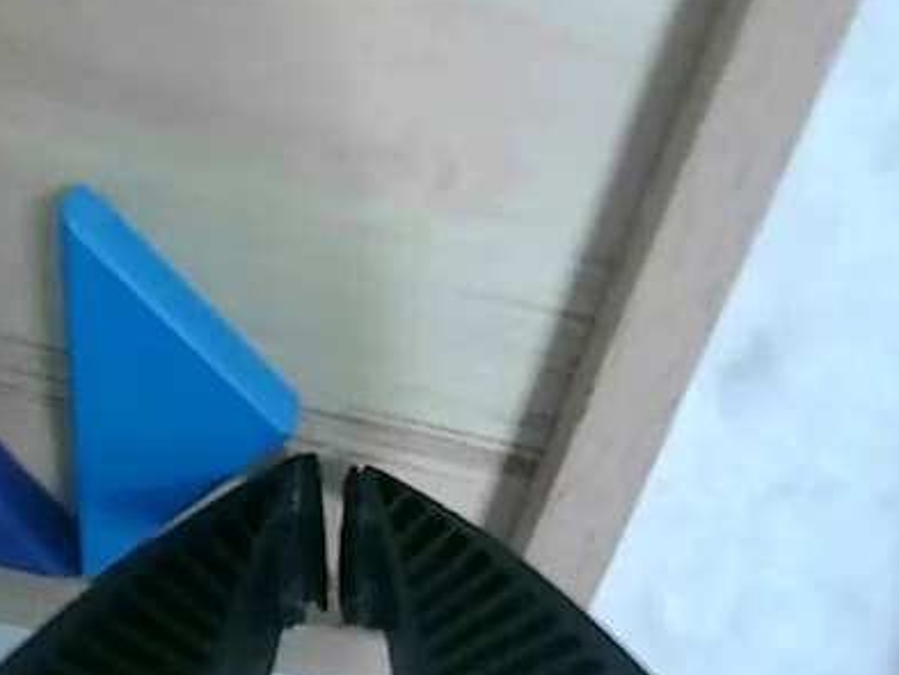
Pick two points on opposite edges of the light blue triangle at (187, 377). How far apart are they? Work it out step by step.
Actual span ≈ 2.3 cm
Edge pixels: (66, 384), (276, 372)
Apparent span = √((276 − 66)² + (384 − 372)²) = 210 px
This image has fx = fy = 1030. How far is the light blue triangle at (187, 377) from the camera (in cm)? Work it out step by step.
Distance from the camera = focal length × actual span ÷ apparent span = 1030 × 2.3 ÷ 210 = 11.3 cm
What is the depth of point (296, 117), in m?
0.106
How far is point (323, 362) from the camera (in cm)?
11.9
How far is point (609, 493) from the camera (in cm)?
12.0
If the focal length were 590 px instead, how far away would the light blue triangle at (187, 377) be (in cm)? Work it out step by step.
Distance from the camera = focal length × actual span ÷ apparent span = 590 × 2.3 ÷ 210 = 6.5 cm
